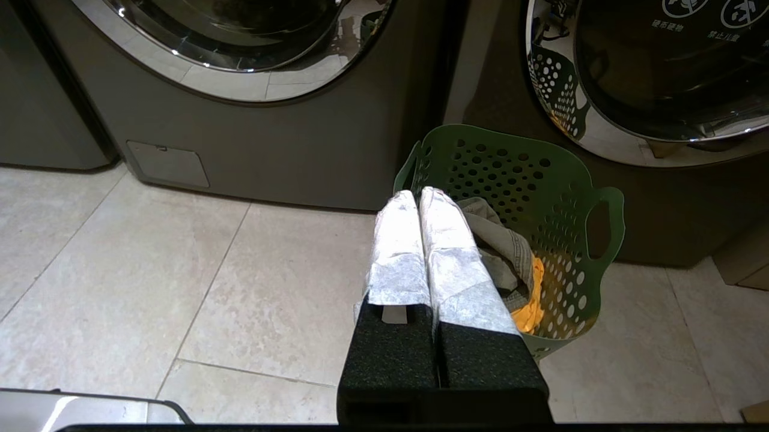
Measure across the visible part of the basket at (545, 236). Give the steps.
Actual size ~ 36.9 cm
Opposite edges: (453, 125), (600, 302)
Size in pixels = sqrt((600 - 453)**2 + (302 - 125)**2) = 230 px
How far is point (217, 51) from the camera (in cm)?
65.3
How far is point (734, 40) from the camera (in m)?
0.523
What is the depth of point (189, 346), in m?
0.712
